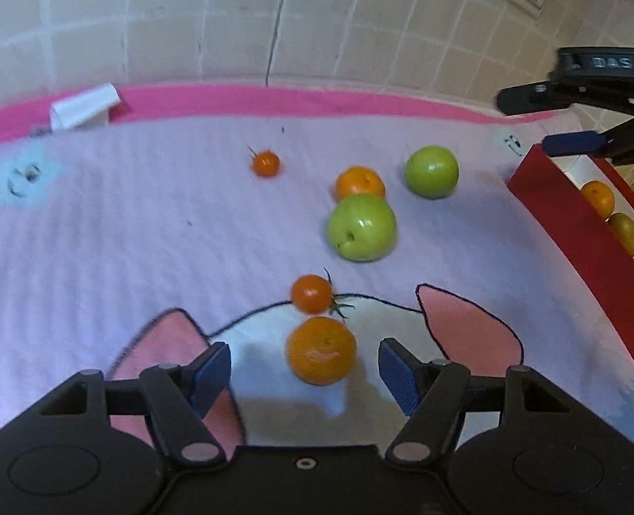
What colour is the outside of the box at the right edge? Red
What's the z-distance of the spot at (x=411, y=259) from the camera, in metres? No need to be exact. 0.28 m.
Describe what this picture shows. A black robot gripper is over a pale mat with a cartoon animal drawing, where small orange and green fruits are scattered, and a box holding more fruit sits at the right beside part of another gripper.
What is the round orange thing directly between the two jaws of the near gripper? It looks like a mandarin or a similar small citrus fruit.
